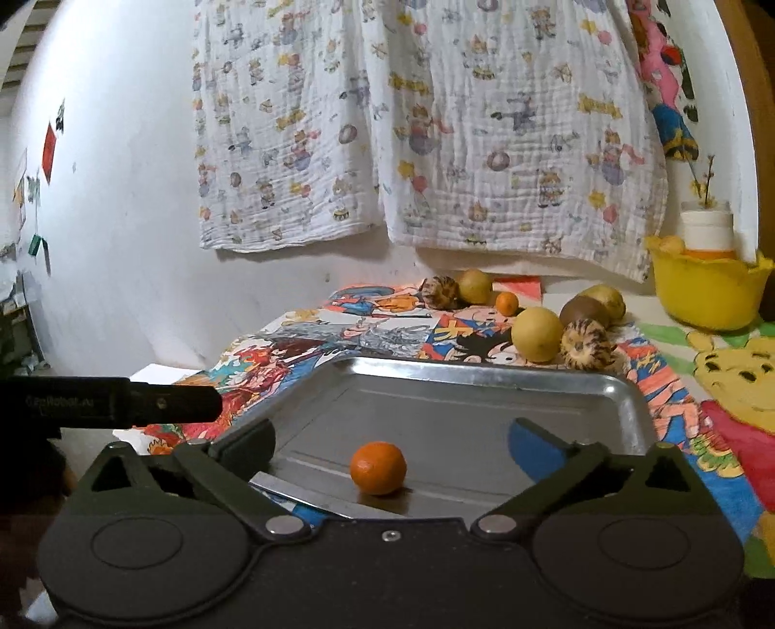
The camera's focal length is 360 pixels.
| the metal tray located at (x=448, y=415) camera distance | 0.29m |
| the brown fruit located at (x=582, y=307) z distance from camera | 0.37m |
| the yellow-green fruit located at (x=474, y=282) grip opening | 0.05m |
